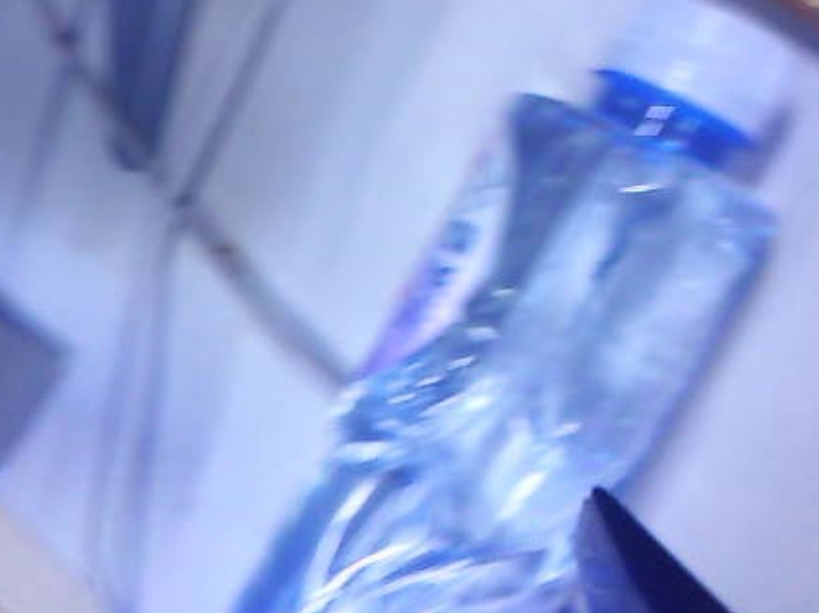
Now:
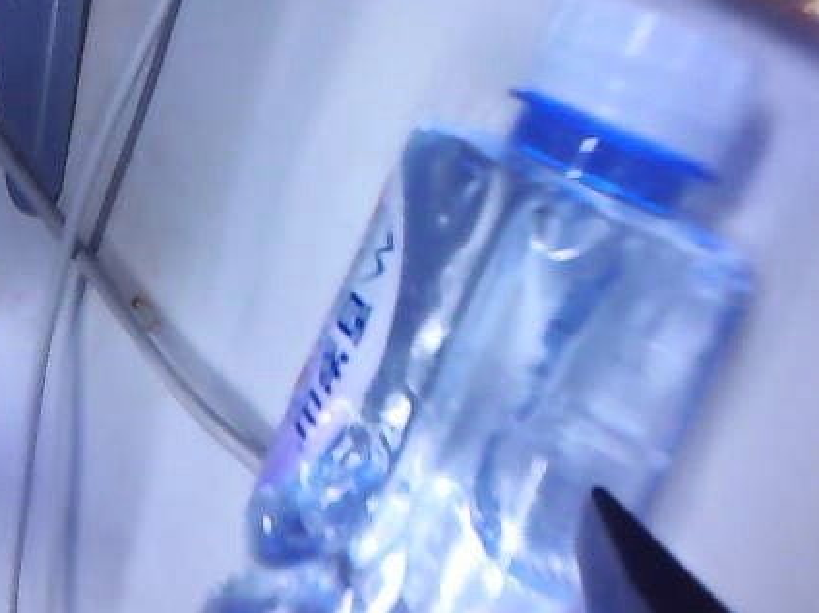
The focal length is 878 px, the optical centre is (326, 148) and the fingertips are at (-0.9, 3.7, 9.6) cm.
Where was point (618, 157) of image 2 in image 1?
[678, 127]
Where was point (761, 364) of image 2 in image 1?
[772, 316]
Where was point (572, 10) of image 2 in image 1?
[646, 6]
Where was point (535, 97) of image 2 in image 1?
[615, 73]
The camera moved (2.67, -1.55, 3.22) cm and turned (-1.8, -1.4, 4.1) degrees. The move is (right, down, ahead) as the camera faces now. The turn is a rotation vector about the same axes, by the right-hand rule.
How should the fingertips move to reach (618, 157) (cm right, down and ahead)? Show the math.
Match in image 1: (678, 127)
Lens distortion: small
Corrected for the turn = (678, 127) rotated by (1.8, 1.4, -4.1) degrees = (700, 73)
Shift in y = 73 - 157 = -84 px
Pixels from centre = 73 - 148 = -75 px
Depth = (focal length * move down - pixels from centre * move ahead) / shift = (878 * (-1.55) - (-75) * 3.22) / (-84) = (-1360.9 - (-241.5)) / (-84) = -1119.4 / (-84) = 13.3 cm
Right of the camera = (x - centre x) * depth / focal length = (618 - 326) * 13.3 / 878 = 4.4 cm
Down from the camera = (y - centre y) * depth / focal length = (157 - 148) * 13.3 / 878 = 0.1 cm
From the fingertips = (right, down, depth) - fingertips = (4.4, 0.1, 13.3) - (-0.9, 3.7, 9.6) = (5.3, -3.6, 3.7) cm
If I closed now, would that point be between the fingertips? no
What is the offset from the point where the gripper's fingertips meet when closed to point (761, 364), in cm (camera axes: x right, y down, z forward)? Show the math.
Match in image 1: (772, 316)
Lens distortion: small
Corrected for the turn = (772, 316) rotated by (1.8, 1.4, -4.1) degrees = (807, 256)
Shift in y = 256 - 364 = -108 px
Pixels from centre = 256 - 148 = 108 px
Depth = (focal length * move down - pixels from centre * move ahead) / shift = (878 * (-1.55) - 108 * 3.22) / (-108) = (-1360.9 - 347.76) / (-108) = -1708.66 / (-108) = 15.8 cm
Right of the camera = (x - centre x) * depth / focal length = (761 - 326) * 15.8 / 878 = 7.8 cm
Down from the camera = (y - centre y) * depth / focal length = (364 - 148) * 15.8 / 878 = 3.9 cm
From the fingertips = (right, down, depth) - fingertips = (7.8, 3.9, 15.8) - (-0.9, 3.7, 9.6) = (8.7, 0.2, 6.2) cm
If I closed now, would that point be between the fingertips? no
